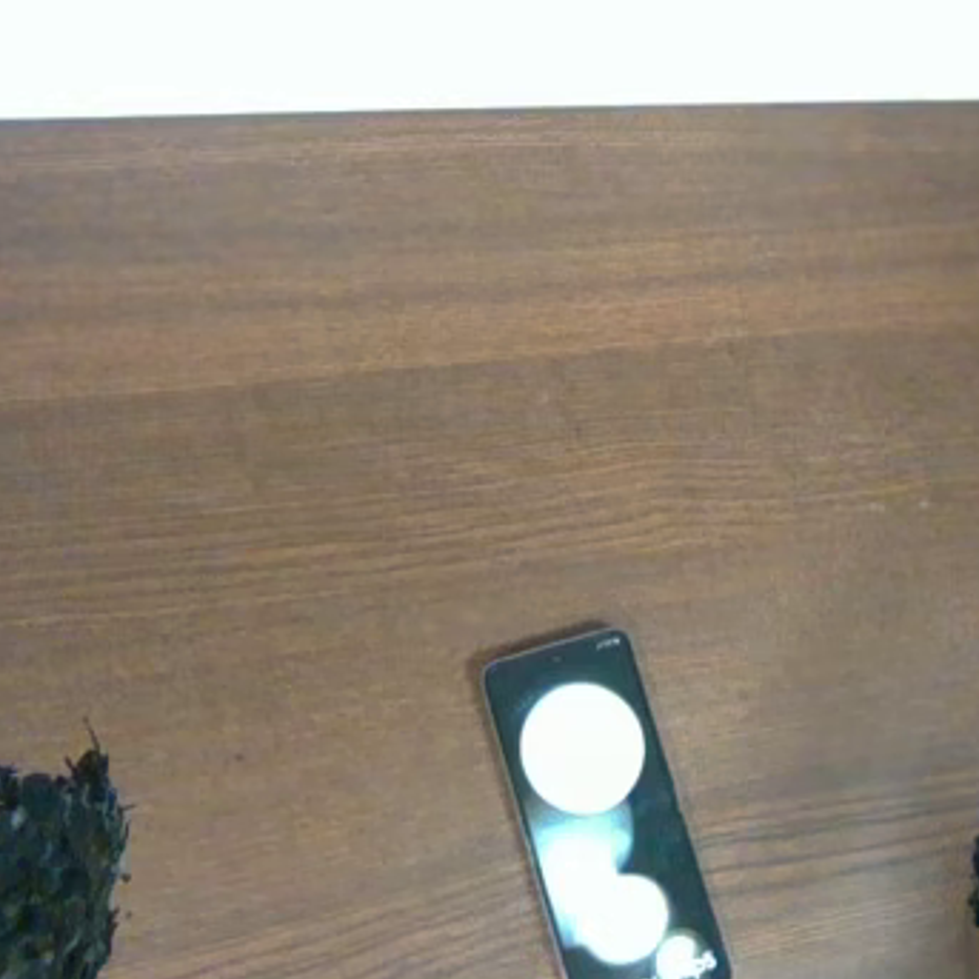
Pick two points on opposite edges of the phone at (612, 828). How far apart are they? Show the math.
Actual span ≈ 7.1 cm
Endpoints: (528, 853), (679, 810)
Span in pixels = √((679 - 528)² + (853 - 810)²) = 157 px
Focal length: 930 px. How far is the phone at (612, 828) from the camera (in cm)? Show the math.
Depth = focal length · actual span / span in pixels = 930 · 7.1 / 157 = 42.1 cm
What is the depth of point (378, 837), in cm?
39.6
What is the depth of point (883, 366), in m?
0.51
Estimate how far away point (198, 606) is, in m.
0.41
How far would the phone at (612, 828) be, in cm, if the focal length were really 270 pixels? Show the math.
Depth = focal length · actual span / span in pixels = 270 · 7.1 / 157 = 12.2 cm
